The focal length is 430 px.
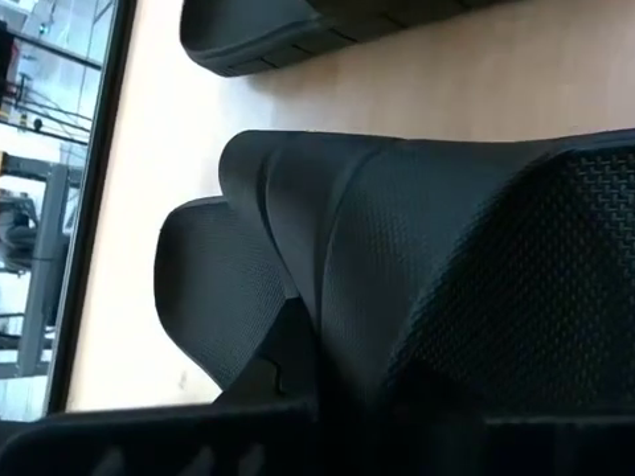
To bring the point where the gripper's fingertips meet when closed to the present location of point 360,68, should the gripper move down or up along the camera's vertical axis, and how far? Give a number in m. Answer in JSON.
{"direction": "up", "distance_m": 0.095}

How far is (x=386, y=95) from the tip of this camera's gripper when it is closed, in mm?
107

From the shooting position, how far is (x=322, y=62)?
0.695ft

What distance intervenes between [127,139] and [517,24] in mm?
370

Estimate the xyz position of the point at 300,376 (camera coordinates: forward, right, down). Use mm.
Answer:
(67, -3, 22)

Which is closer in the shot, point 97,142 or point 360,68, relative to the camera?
point 360,68

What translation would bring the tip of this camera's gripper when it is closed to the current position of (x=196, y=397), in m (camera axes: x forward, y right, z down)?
(0.137, -0.073, 0.074)

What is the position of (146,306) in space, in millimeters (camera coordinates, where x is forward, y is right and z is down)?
(319, -132, 52)

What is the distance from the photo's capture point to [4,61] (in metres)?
2.120

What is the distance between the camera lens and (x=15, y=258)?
7.182 ft

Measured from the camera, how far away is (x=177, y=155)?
1.044ft

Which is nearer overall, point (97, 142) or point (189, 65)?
point (189, 65)

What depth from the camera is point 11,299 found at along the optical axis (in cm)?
225.4

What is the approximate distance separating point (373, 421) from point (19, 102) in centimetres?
297.8

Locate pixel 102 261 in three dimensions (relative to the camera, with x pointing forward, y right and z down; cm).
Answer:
(41.4, -21.6, 2.3)

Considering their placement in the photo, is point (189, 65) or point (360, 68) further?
point (189, 65)

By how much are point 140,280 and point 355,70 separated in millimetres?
240

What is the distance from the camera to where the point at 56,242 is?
2.249m

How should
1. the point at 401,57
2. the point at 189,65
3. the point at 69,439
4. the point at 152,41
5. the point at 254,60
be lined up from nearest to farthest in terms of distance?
1. the point at 69,439
2. the point at 401,57
3. the point at 254,60
4. the point at 189,65
5. the point at 152,41

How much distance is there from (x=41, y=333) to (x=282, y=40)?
2.617m

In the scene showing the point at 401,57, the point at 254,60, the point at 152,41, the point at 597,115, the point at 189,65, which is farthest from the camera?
the point at 152,41

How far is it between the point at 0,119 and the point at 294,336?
290.4 centimetres

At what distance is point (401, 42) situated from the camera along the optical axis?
0.580ft

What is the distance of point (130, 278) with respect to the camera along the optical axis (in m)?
0.354

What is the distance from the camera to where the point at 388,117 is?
0.578 feet

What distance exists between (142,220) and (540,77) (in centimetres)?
30.9

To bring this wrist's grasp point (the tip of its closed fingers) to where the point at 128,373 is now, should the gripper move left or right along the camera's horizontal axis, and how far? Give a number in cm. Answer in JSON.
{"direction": "left", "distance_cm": 15.1}
